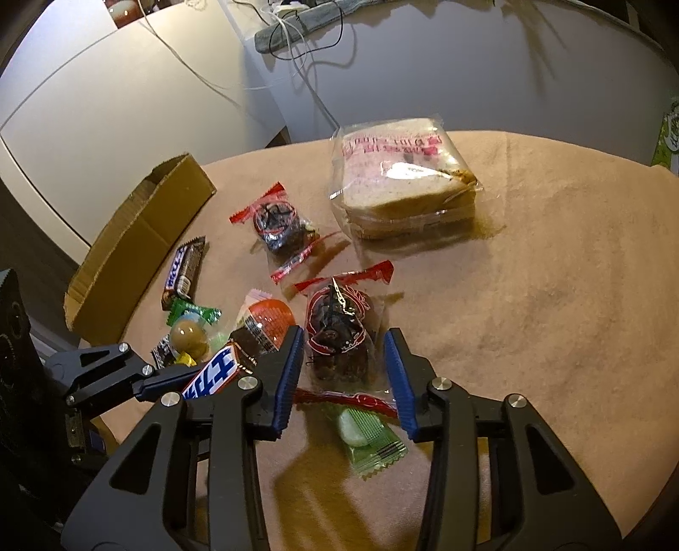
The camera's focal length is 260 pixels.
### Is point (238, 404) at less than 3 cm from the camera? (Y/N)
N

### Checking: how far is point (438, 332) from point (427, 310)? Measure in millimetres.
14 mm

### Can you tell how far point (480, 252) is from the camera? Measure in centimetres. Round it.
14 cm

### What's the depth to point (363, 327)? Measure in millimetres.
108 mm

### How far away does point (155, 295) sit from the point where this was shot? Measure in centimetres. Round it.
23 cm

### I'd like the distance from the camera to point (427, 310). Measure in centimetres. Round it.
13 cm

